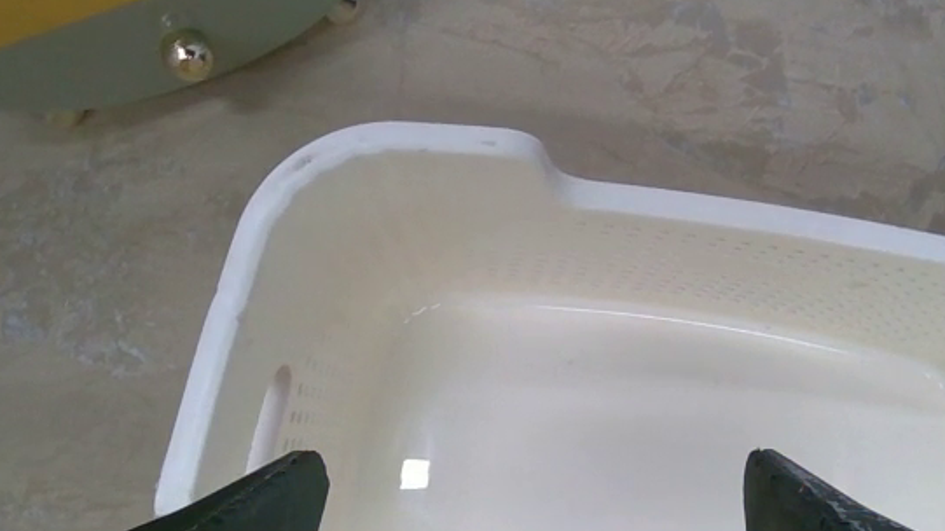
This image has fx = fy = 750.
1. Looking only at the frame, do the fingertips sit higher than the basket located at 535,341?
No.
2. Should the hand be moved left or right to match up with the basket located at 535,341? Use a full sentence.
Horizontally, the basket located at 535,341 is offset from the gripper to the left.
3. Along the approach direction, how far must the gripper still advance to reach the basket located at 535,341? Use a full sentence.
Counting only the direction the gripper points, the basket located at 535,341 is ahead of the jaw tips by 19.0 cm.
